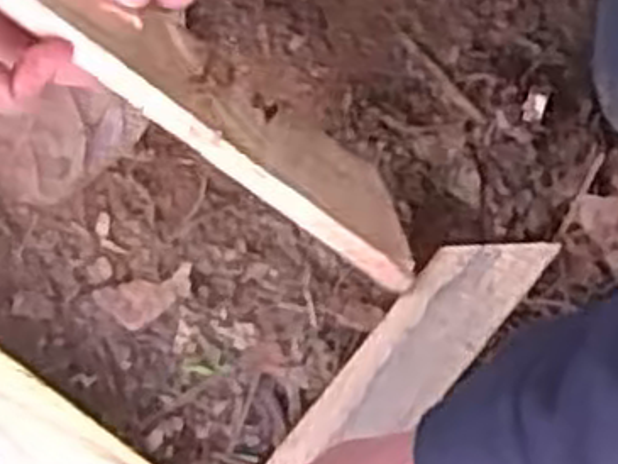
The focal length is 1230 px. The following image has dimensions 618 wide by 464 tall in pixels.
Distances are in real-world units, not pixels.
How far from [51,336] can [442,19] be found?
0.617ft

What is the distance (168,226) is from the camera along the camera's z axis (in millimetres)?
452

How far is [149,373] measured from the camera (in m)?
0.438

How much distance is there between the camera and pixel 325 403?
16.50 inches

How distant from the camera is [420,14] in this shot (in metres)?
0.471

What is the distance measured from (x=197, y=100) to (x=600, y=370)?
173 mm

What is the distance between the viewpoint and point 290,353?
435mm

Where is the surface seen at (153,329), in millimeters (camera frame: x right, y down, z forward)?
(-56, 35, 442)

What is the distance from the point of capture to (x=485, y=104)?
1.464 ft

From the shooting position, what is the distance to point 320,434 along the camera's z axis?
0.417 m

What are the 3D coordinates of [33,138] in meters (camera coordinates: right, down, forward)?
(-0.101, -0.034, 0.456)

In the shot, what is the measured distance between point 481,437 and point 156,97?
0.535 feet

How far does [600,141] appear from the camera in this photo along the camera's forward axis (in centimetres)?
44.6

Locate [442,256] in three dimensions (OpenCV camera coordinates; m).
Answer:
(0.047, 0.009, 0.428)

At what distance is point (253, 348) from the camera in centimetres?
43.6
